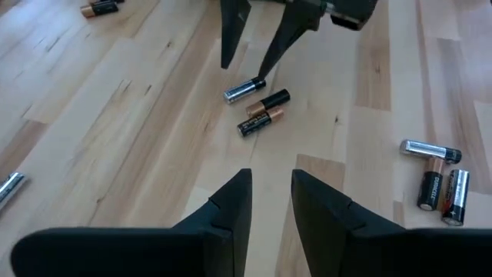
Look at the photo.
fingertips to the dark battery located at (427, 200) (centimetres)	18.2
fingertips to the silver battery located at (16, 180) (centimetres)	25.3
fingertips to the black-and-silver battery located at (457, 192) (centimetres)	20.1
